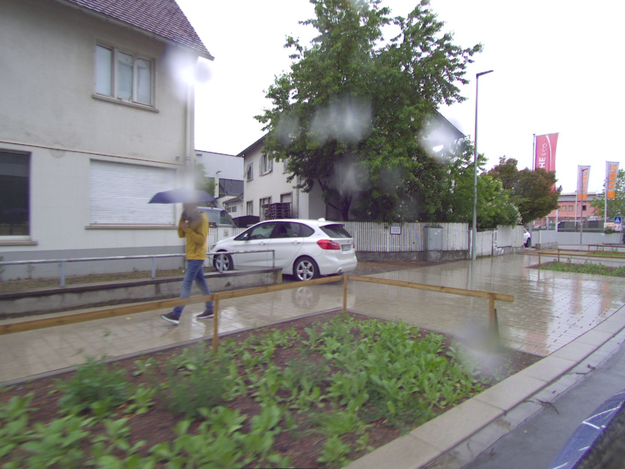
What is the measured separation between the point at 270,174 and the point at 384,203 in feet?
34.0

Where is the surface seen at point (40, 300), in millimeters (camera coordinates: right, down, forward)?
(-4004, 931, 5427)

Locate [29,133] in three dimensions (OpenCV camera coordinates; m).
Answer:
(-6.53, -2.26, 8.48)

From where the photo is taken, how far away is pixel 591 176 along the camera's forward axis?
54.0m

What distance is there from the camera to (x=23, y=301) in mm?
5273

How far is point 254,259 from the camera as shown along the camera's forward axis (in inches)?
403

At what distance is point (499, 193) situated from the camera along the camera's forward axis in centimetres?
2259

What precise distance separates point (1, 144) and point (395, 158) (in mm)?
11044

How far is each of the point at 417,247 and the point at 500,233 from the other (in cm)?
716

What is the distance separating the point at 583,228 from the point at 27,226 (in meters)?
62.7

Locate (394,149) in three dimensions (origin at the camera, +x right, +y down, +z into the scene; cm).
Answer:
(294, -295, 1415)

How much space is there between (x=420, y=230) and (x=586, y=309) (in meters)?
9.17

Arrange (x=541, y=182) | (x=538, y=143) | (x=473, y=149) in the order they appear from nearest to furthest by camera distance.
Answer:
(x=473, y=149) < (x=541, y=182) < (x=538, y=143)

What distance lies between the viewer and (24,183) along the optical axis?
8582 mm

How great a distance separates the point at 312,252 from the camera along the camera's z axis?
30.8 ft

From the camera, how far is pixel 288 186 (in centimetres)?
2164

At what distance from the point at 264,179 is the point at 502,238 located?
14559 millimetres

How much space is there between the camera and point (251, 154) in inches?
1134

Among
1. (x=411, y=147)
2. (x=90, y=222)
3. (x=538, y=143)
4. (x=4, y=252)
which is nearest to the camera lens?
(x=4, y=252)

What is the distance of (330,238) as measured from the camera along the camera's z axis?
30.8ft

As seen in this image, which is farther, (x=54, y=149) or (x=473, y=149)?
(x=473, y=149)

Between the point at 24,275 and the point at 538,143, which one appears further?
the point at 538,143
